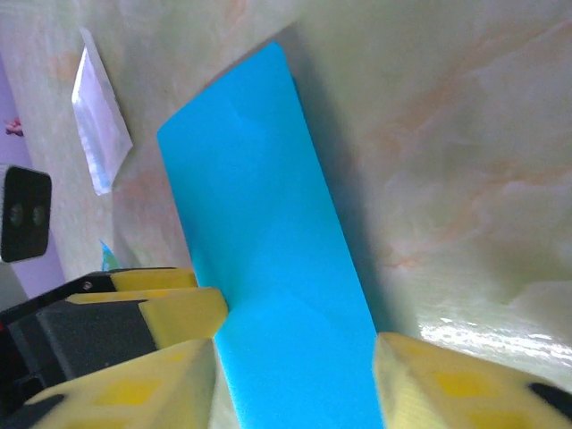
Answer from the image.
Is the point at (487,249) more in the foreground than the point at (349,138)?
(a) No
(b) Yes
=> (b)
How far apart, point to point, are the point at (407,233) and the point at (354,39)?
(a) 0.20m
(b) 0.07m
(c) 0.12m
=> (b)
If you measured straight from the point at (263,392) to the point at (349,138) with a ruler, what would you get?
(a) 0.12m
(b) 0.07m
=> (a)
